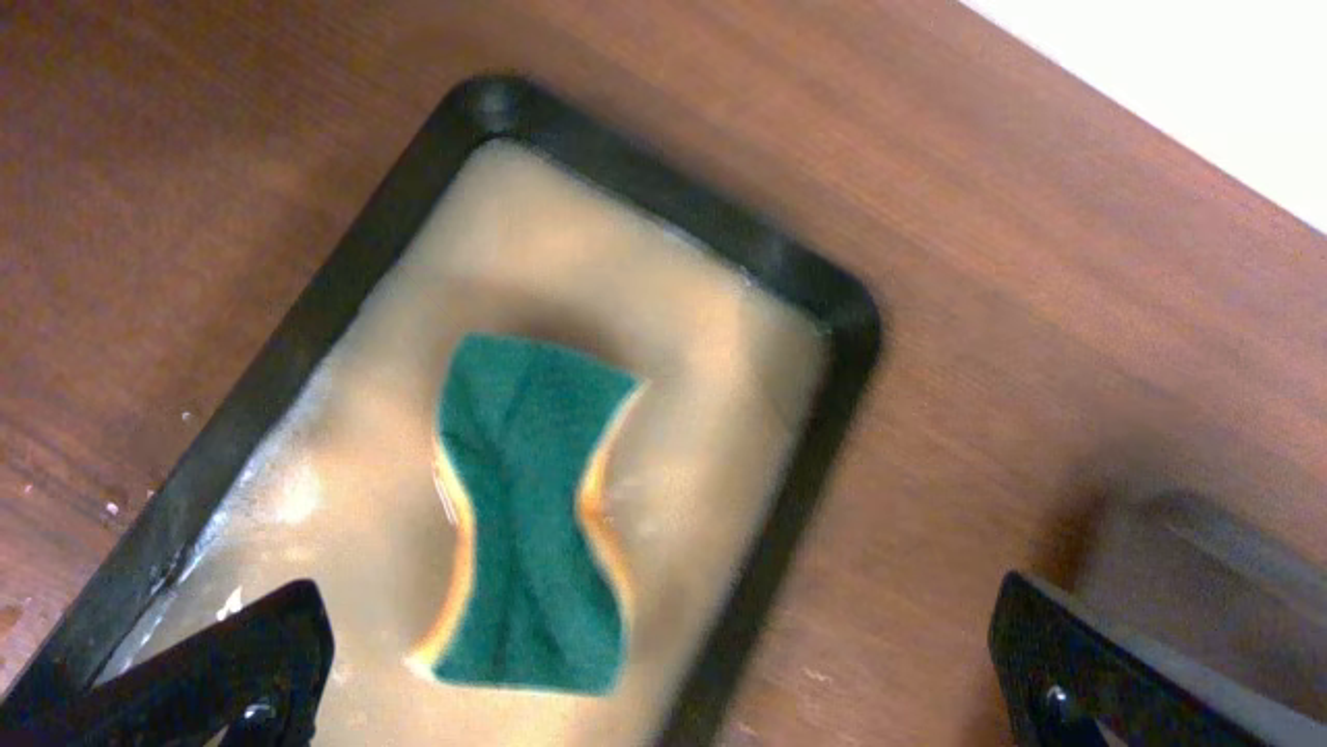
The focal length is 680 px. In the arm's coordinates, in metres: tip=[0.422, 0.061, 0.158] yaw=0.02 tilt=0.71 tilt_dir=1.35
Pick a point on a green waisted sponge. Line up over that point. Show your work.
Green waisted sponge: at (527, 631)
Where the gripper would land: (575, 567)
Gap right in the image ≈ -0.014 m
Gap up in the image ≈ -0.020 m
Image right, in the arm's axes = (cos(yaw), sin(yaw)) = (cos(0.02), sin(0.02)) = (1.000, 0.020)
Image up, in the arm's axes = (-sin(yaw), cos(yaw)) = (-0.020, 1.000)
Move = gap right * image right + gap up * image up = -0.014 * (1.000, 0.020) + (-0.020) * (-0.020, 1.000) = (-0.014, -0.020) m
Goal = tip + move = (0.422, 0.061) + (-0.014, -0.020) = (0.408, 0.041) m
Distance to move = sqrt((-0.014)^2 + (-0.020)^2) = 0.024 m
Lined up before the move (within 0.02 m)? 0.024 >= 0.02, so no
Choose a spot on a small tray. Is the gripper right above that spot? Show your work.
Small tray: at (494, 106)
Where the gripper would land: (575, 567)
Gap right in the image ≈ -0.039 m
Gap up in the image ≈ 0.175 m
Image right, in the arm's axes = (cos(yaw), sin(yaw)) = (cos(0.02), sin(0.02)) = (1.000, 0.020)
Image up, in the arm's axes = (-sin(yaw), cos(yaw)) = (-0.020, 1.000)
Move = gap right * image right + gap up * image up = -0.039 * (1.000, 0.020) + 0.175 * (-0.020, 1.000) = (-0.042, 0.174) m
Goal = tip + move = (0.422, 0.061) + (-0.042, 0.174) = (0.380, 0.235) m
Distance to move = sqrt((-0.042)^2 + 0.174^2) = 0.179 m
Lined up (within 0.02 m)? 0.179 >= 0.02, so no
